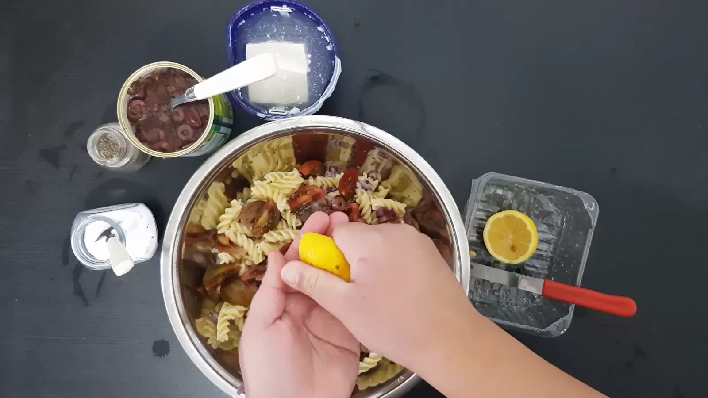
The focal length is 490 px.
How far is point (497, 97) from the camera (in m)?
0.583
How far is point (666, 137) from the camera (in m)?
0.593
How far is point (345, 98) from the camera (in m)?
0.578
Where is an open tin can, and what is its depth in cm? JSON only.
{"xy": [212, 127], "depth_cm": 49.6}
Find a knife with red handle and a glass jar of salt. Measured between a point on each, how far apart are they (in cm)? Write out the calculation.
Knife with red handle: pixel (558, 291), depth ~ 51.4 cm
Glass jar of salt: pixel (120, 226), depth ~ 53.3 cm
Offset in the image plane ~ 47.0 cm
Depth offset = 53.3 - 51.4 = 1.9 cm
Straight-line distance = sqrt(offset in the image plane**2 + depth offset**2) = sqrt(47.0**2 + 1.9**2) = 47.0 cm
